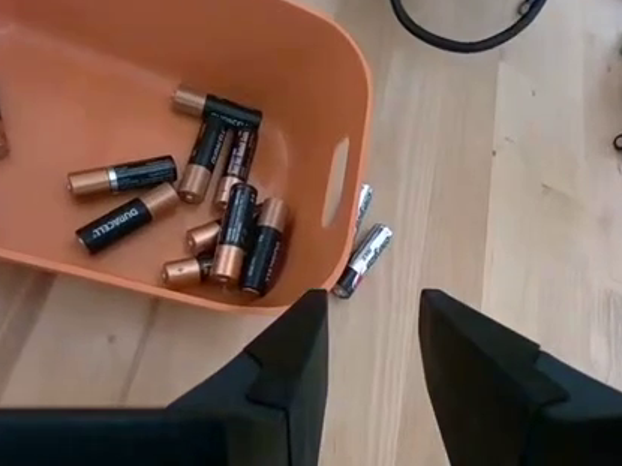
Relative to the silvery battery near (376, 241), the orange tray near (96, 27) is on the left in the image.
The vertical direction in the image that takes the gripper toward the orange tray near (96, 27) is up.
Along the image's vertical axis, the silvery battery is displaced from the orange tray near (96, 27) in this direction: down.
